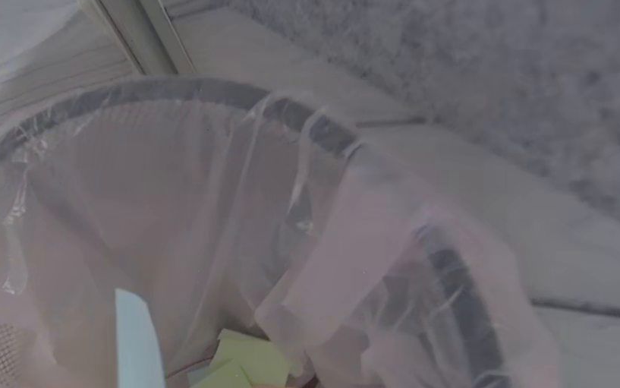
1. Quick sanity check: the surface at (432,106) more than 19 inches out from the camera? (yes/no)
no
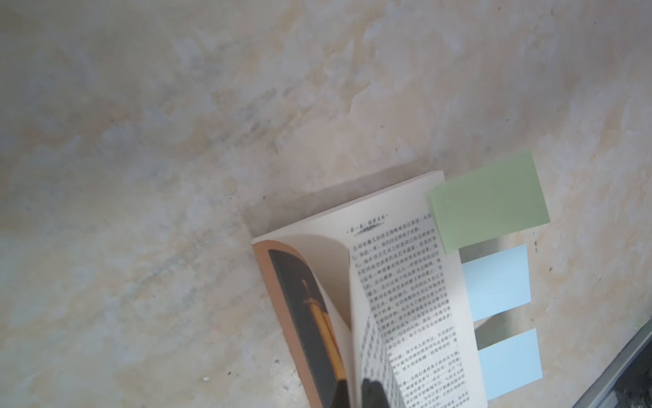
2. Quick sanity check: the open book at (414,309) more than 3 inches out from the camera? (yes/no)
yes
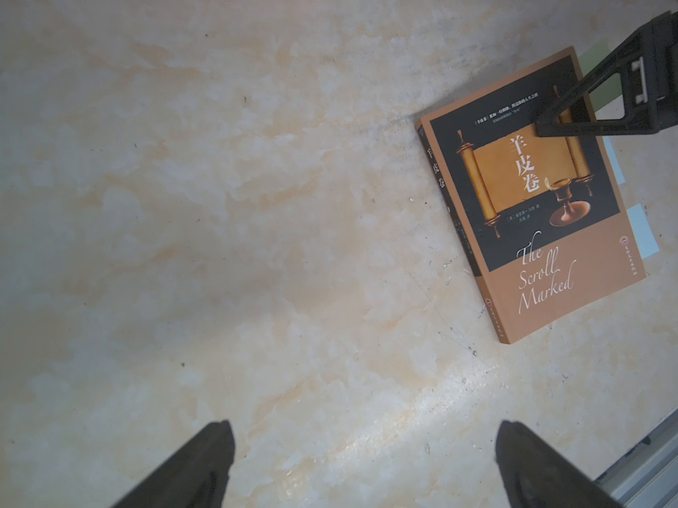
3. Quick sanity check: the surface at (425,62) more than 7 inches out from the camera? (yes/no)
yes
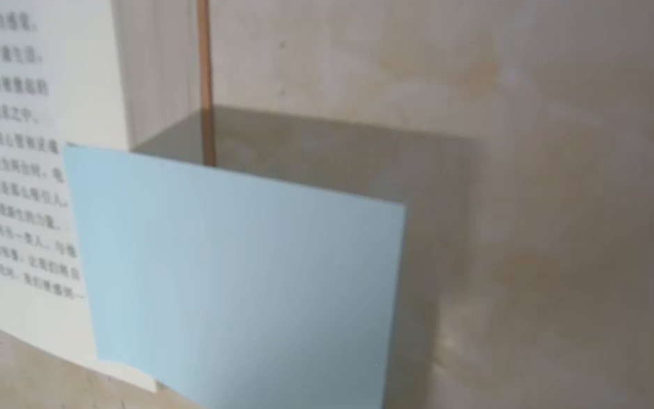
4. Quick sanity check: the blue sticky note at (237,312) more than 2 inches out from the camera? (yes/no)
yes
